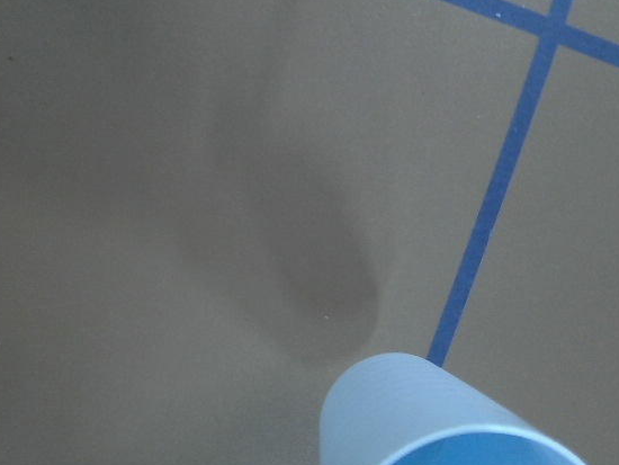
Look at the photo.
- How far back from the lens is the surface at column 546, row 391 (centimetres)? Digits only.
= 28.3
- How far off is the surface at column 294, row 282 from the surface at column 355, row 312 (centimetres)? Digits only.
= 3.5
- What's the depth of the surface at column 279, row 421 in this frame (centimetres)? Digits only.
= 26.5
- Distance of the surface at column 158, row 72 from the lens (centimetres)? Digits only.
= 23.4
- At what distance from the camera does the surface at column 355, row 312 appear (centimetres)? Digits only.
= 26.3
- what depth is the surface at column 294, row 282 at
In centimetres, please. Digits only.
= 25.6
